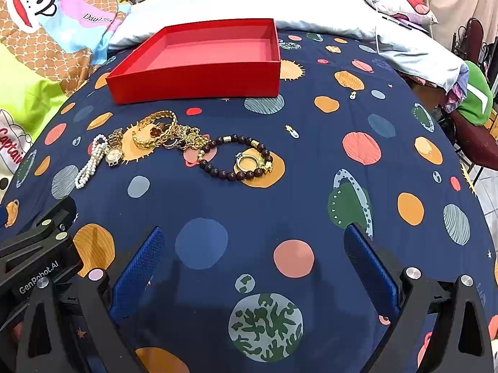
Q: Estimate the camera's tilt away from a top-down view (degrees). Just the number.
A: 33
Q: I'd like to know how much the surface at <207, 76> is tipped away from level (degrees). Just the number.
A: 88
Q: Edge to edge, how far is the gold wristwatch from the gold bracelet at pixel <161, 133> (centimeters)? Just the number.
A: 1.5
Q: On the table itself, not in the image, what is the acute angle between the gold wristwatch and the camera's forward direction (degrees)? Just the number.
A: 21
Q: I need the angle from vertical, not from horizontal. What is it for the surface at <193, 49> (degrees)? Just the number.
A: 89
